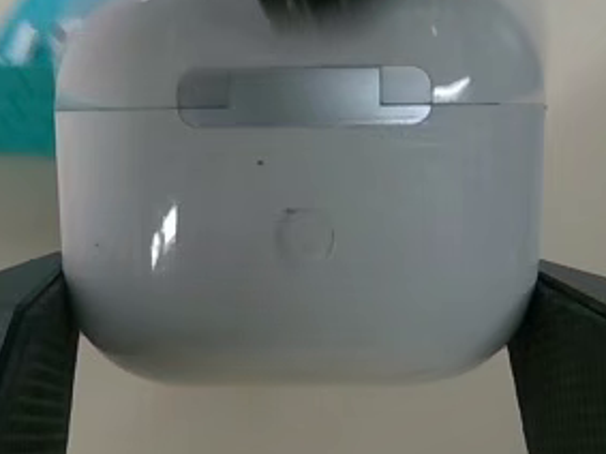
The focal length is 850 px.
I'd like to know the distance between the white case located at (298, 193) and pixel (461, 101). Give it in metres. 0.019
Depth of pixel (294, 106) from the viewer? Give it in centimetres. 8.5
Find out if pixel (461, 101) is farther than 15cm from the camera nope
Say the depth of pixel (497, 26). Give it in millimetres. 87
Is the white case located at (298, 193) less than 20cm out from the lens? yep
